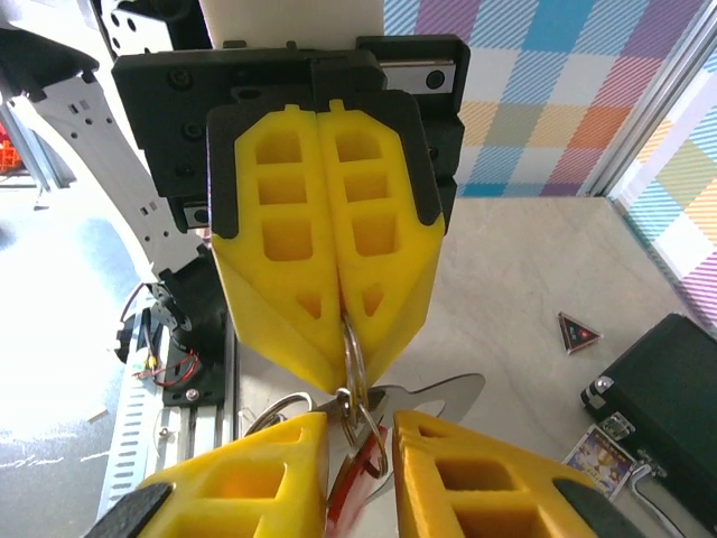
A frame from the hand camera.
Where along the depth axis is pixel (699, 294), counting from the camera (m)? Approx. 0.724 m.
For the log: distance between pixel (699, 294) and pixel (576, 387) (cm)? Approx. 32.5 cm.
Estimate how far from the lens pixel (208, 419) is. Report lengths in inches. Approx. 20.0 in.
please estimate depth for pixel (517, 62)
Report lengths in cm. Approx. 68.4 cm.
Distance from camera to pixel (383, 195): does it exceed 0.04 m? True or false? True.
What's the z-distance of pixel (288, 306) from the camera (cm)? Approx. 8.6 cm.
